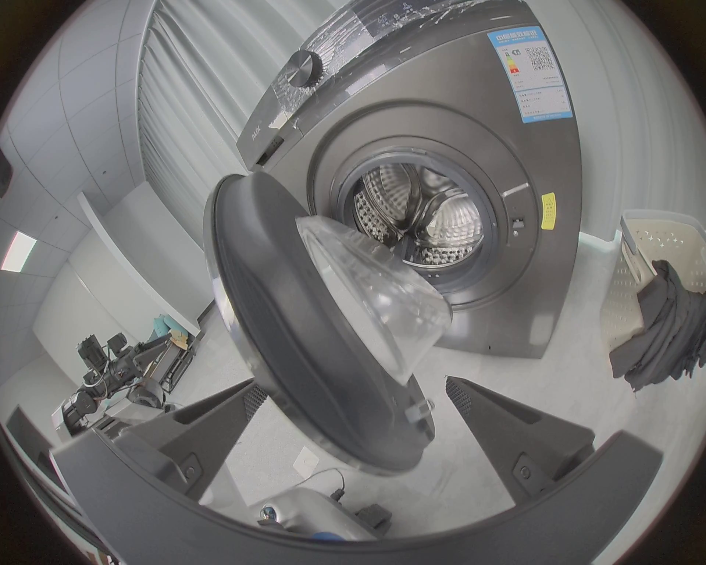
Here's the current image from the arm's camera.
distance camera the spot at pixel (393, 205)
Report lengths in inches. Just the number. 25.8
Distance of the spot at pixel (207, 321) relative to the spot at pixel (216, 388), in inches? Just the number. 69.1
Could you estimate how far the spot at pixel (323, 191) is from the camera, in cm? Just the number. 38.0
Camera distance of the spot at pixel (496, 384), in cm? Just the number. 44.1
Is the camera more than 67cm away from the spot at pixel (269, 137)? No
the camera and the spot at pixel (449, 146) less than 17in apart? Yes
